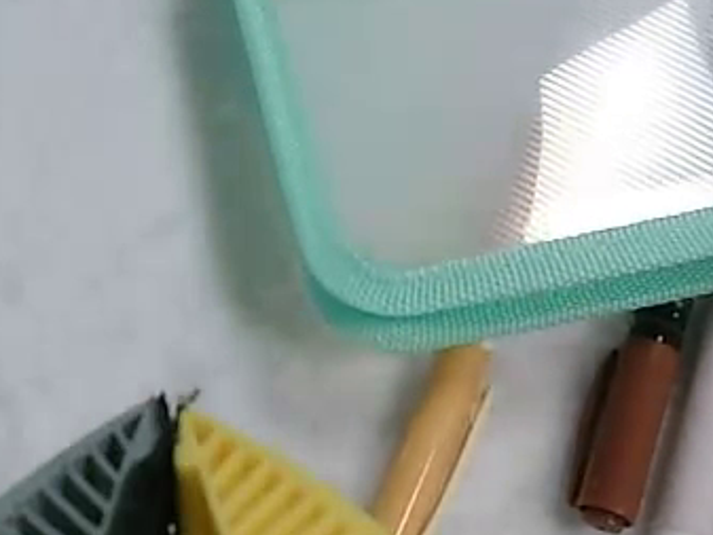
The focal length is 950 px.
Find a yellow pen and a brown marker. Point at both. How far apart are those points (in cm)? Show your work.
Yellow pen: pixel (434, 443), depth: about 20.6 cm
Brown marker: pixel (627, 426), depth: about 20.1 cm
Gap across the image: about 4.0 cm
Depth gap = 20.6 - 20.1 = 0.5 cm
Distance = sqrt(gap across the image^2 + depth gap^2) = sqrt(4.0^2 + 0.5^2) = 4.0 cm
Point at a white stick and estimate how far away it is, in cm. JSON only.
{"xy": [705, 459], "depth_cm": 19.8}
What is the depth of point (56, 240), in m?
0.24
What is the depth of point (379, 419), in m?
0.22
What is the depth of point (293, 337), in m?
0.23
